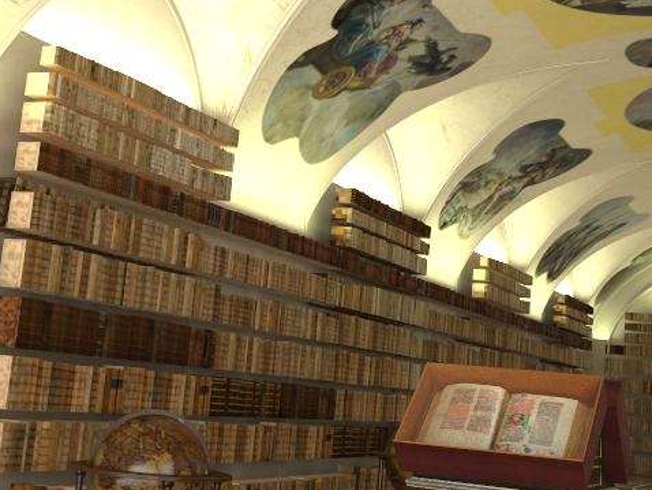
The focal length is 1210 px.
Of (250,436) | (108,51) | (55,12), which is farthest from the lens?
(250,436)

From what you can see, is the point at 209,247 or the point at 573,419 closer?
the point at 573,419

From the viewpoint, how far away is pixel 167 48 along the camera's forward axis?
14799 mm

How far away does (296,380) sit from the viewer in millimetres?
18694

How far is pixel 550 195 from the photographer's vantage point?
28.5m

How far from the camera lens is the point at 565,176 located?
85.1 feet

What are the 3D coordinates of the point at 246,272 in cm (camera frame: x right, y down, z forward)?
(-103, 35, 1559)

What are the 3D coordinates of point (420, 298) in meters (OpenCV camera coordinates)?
(1.77, 0.99, 22.78)

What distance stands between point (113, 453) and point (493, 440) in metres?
3.06

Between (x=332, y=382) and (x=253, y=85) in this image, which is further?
(x=332, y=382)

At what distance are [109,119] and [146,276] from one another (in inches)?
73.5

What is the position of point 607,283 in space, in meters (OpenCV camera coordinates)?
(8.62, 1.15, 37.34)

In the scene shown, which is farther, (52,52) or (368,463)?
(368,463)

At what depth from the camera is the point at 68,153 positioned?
1193 centimetres

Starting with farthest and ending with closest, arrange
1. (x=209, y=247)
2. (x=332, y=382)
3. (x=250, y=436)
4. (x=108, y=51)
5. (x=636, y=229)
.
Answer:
1. (x=636, y=229)
2. (x=332, y=382)
3. (x=250, y=436)
4. (x=209, y=247)
5. (x=108, y=51)

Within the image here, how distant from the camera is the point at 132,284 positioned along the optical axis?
1312cm

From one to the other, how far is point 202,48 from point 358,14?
205cm

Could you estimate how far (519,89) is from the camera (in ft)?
67.2

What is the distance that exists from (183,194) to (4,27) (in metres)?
3.35

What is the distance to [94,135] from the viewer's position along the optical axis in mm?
12303

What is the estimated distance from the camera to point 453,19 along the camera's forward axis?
1663cm

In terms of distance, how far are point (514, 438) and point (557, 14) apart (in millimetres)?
10627

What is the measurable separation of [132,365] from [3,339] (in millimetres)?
3090
